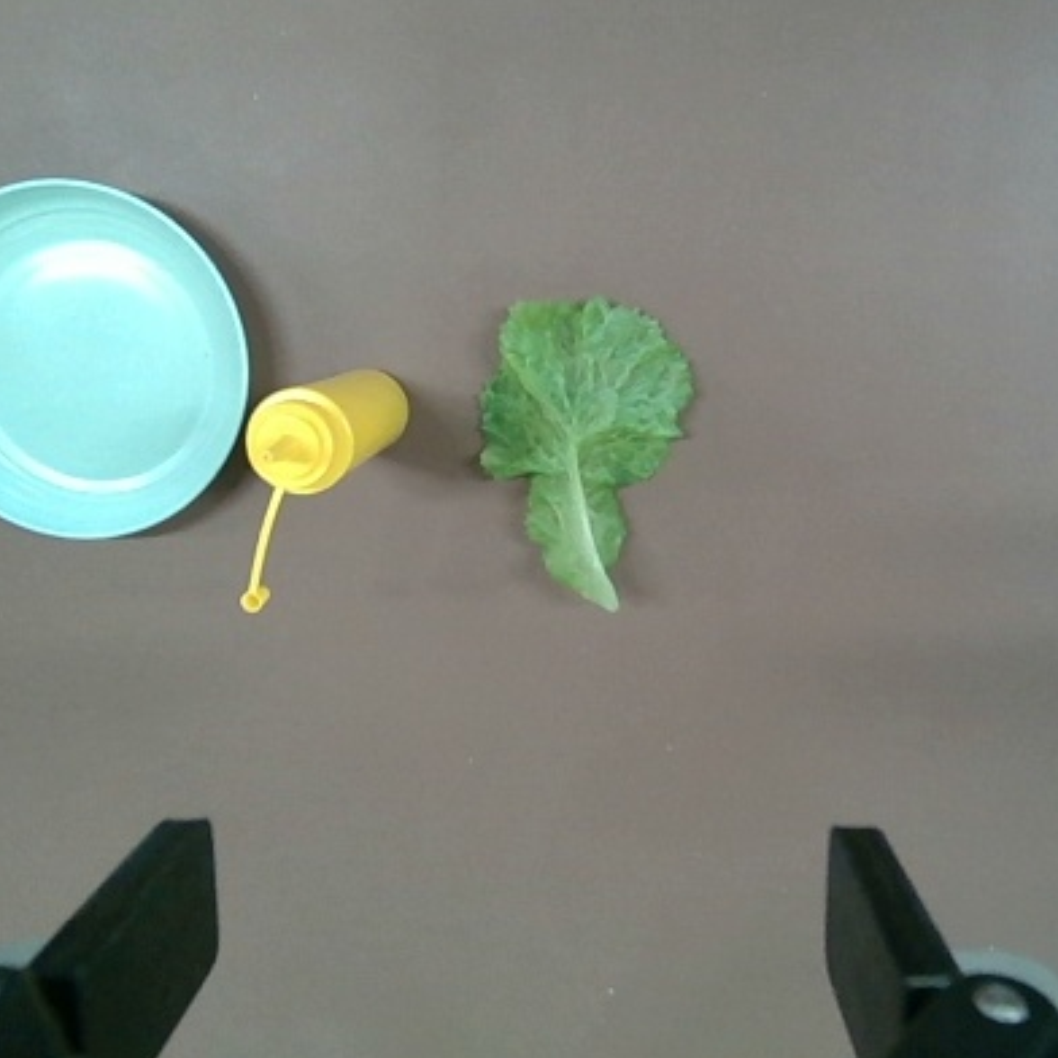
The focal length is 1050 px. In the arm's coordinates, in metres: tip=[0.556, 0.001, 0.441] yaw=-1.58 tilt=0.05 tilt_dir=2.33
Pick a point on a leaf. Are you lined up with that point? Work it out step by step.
Leaf: at (589, 387)
Spot straight below the gripper: (598, 465)
Offset right in the picture ≈ -0.004 m
Offset up in the picture ≈ 0.044 m
Picture right, in the arm's axes = (cos(yaw), sin(yaw)) = (cos(-1.58), sin(-1.58)) = (-0.009, -1.000)
Picture up, in the arm's axes = (-sin(yaw), cos(yaw)) = (1.000, -0.009)
Move = offset right · picture right + offset up · picture up = -0.004 · (-0.009, -1.000) + 0.044 · (1.000, -0.009) = (0.044, 0.004) m
Target = tip + move = (0.556, 0.001) + (0.044, 0.004) = (0.600, 0.005) m
Length of the move = √(0.044² + 0.004²) = 0.044 m
Lined up (within 0.02 m)? 0.044 ≥ 0.02, so no
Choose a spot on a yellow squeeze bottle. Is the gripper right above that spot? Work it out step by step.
Yellow squeeze bottle: at (314, 433)
Spot straight below the gripper: (598, 465)
Offset right in the picture ≈ -0.118 m
Offset up in the picture ≈ 0.035 m
Picture right, in the arm's axes = (cos(yaw), sin(yaw)) = (cos(-1.58), sin(-1.58)) = (-0.009, -1.000)
Picture up, in the arm's axes = (-sin(yaw), cos(yaw)) = (1.000, -0.009)
Move = offset right · picture right + offset up · picture up = -0.118 · (-0.009, -1.000) + 0.035 · (1.000, -0.009) = (0.036, 0.118) m
Target = tip + move = (0.556, 0.001) + (0.036, 0.118) = (0.592, 0.119) m
Length of the move = √(0.036² + 0.118²) = 0.123 m
Lined up (within 0.02 m)? 0.123 ≥ 0.02, so no
